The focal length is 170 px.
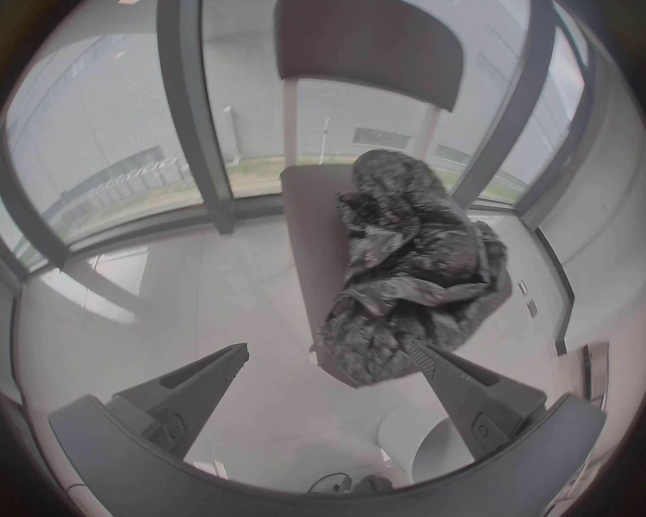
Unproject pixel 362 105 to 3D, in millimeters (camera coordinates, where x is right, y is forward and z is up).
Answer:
(161, 539, 609)

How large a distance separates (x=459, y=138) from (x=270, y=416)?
59.31 inches

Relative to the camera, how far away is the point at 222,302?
0.569 meters

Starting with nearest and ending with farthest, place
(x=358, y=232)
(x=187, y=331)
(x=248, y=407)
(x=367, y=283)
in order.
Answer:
(x=367, y=283) < (x=358, y=232) < (x=248, y=407) < (x=187, y=331)

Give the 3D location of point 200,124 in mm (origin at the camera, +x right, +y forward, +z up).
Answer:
(-360, 366, 400)

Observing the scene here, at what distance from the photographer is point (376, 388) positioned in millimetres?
480

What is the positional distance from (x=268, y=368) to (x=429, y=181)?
0.609 meters

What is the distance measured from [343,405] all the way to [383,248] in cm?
55.1

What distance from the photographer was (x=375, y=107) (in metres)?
0.562

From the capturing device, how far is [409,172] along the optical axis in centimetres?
18.8

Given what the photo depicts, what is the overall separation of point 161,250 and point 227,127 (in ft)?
2.019

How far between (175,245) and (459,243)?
0.963 meters

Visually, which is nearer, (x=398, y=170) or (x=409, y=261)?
(x=409, y=261)

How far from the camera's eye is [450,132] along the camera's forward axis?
66.0cm

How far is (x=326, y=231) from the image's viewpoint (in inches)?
8.39

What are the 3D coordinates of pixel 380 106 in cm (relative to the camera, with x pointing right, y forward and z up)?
(24.6, 56.4, 64.2)

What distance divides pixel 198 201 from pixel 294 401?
2.978ft

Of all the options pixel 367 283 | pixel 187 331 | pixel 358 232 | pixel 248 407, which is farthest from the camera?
pixel 187 331

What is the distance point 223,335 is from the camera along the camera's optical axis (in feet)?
1.671

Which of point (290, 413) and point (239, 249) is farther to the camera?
point (239, 249)

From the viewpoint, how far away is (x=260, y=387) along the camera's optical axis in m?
0.445

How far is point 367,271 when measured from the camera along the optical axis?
5.99 inches
